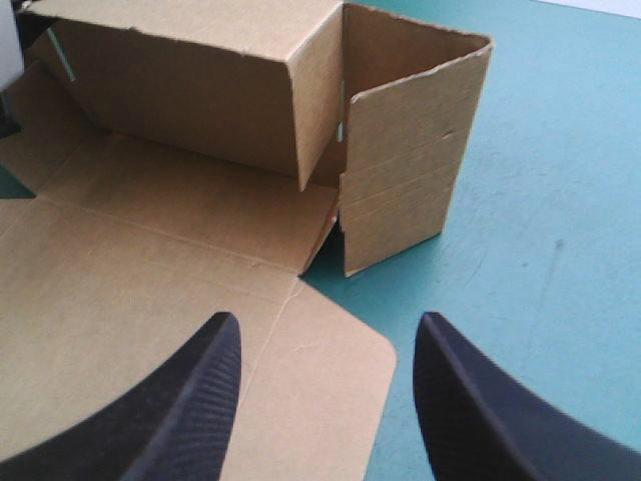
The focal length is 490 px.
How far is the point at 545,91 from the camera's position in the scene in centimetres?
52.8

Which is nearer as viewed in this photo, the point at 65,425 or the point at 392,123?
the point at 392,123

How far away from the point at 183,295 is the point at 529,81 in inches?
16.50

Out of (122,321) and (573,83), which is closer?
(122,321)

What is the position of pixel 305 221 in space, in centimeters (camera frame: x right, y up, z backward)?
(-1.2, -0.4, -44.7)

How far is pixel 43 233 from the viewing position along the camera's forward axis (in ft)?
1.482

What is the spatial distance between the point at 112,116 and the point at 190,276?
0.183 meters

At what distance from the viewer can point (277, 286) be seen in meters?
0.415

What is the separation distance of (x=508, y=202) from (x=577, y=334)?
126 millimetres

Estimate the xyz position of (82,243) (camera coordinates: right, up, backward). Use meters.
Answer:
(-0.211, -0.023, -0.445)

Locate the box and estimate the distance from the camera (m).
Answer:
(181, 272), 0.426 m

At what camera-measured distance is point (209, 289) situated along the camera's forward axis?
0.416m

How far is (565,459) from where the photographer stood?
64 mm

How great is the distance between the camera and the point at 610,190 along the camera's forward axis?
0.452m

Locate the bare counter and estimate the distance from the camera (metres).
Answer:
[541, 200], 0.450 metres

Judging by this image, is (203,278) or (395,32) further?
(203,278)

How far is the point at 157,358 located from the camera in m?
0.385

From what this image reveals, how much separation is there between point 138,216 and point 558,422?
0.434m

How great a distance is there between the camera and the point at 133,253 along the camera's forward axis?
437mm
